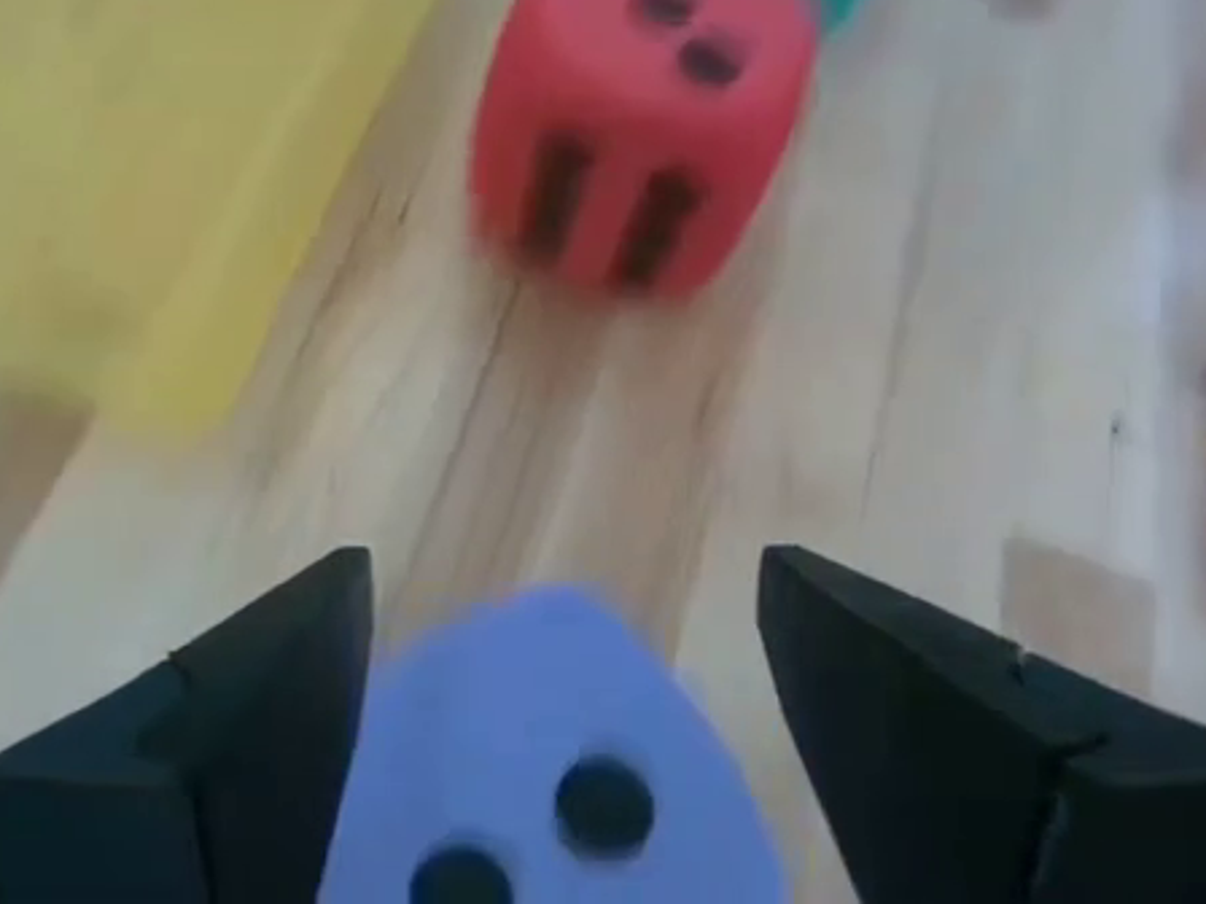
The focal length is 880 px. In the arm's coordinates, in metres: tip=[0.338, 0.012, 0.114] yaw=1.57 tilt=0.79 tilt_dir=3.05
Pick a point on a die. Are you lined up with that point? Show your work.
Die: at (547, 770)
Going straight down, the gripper lands at: (532, 651)
Error right in the picture ~ 0.002 m
Error up in the picture ~ -0.020 m
Picture right, in the arm's axes = (cos(yaw), sin(yaw)) = (cos(1.57), sin(1.57)) = (0.001, 1.000)
Picture up, in the arm's axes = (-sin(yaw), cos(yaw)) = (-1.000, 0.001)
Move = error right * picture right + error up * picture up = 0.002 * (0.001, 1.000) + (-0.020) * (-1.000, 0.001) = (0.020, 0.002) m
Target = tip + move = (0.338, 0.012) + (0.020, 0.002) = (0.358, 0.014) m
Length of the move = sqrt(0.020**2 + 0.002**2) = 0.02010 m
Lined up (within 0.02 m)? 0.02010 >= 0.02, so no
